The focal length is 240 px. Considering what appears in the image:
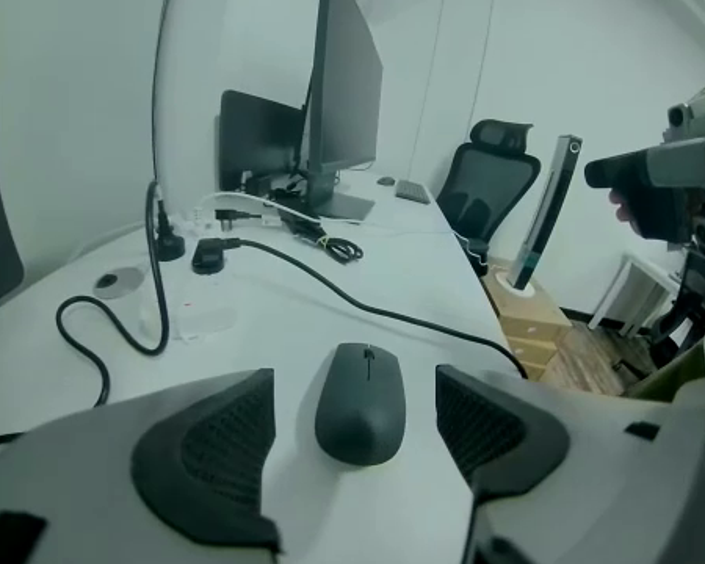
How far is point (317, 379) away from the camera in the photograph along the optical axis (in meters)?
0.191

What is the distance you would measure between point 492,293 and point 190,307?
124.9 centimetres

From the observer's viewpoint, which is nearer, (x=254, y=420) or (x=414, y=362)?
(x=254, y=420)

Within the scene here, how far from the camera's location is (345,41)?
263 millimetres

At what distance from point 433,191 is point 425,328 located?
54.30 inches

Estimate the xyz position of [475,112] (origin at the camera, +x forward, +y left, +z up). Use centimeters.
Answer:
(109.8, -74.2, 101.4)

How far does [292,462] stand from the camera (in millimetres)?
134

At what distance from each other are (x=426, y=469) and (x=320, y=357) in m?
0.124

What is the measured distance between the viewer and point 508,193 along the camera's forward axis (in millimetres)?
855

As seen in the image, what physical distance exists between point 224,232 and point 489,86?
162.0 centimetres

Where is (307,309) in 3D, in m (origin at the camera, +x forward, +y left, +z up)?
(0.260, 0.049, -0.031)

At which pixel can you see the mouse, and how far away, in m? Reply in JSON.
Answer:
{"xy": [359, 403], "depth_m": 0.142}

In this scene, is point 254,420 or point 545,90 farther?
point 545,90

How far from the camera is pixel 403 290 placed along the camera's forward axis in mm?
328

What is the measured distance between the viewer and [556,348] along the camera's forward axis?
3.181 feet

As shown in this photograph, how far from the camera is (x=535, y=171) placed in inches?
29.49

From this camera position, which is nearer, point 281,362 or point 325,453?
point 325,453

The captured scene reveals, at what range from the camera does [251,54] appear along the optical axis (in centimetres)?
43.0
